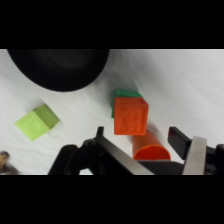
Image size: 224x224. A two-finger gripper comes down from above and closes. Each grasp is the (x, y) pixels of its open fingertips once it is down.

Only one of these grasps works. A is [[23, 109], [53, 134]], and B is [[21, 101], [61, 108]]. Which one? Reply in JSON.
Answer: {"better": "A", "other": "slips"}

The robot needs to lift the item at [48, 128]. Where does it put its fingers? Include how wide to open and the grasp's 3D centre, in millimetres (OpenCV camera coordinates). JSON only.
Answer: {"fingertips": [[21, 116], [59, 124]], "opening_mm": 89, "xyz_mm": [-172, 16, 288]}

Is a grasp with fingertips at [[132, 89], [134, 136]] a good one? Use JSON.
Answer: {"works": true}

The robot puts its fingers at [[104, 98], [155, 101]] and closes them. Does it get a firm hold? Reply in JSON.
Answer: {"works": true}

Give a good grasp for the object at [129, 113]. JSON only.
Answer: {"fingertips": [[107, 110], [149, 111]]}

